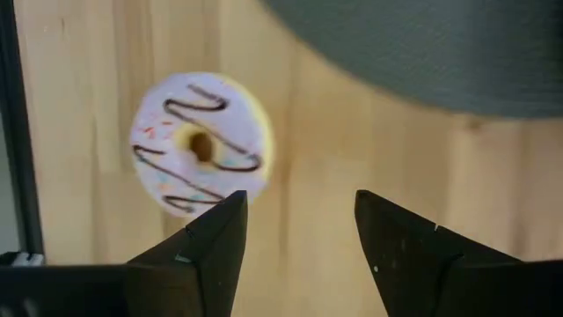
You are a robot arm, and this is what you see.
Which one is more in the foreground, the spot at (404, 19) or the spot at (281, 222)?
=> the spot at (404, 19)
At what distance from the camera does the spot at (164, 87) appear?
=> roughly 6.9 inches
Could you estimate how far the spot at (533, 129) is from the camera?
=> roughly 6.1 inches
Please tell me the depth of the spot at (343, 172) as seen from the camera.
=> roughly 6.9 inches
Camera-to-spot at (205, 192) range?
=> roughly 7.5 inches
Find the depth of the spot at (201, 202).
=> roughly 7.4 inches
